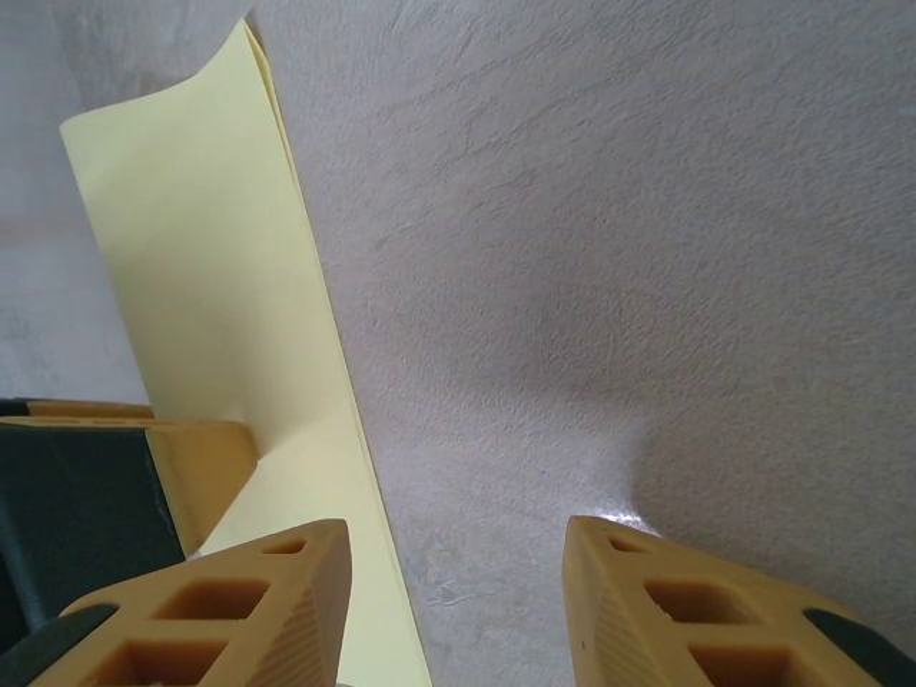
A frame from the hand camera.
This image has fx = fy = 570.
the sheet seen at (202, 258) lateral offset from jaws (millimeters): 85 to the left
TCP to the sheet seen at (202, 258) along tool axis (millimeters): 107
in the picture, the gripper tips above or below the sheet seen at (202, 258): below
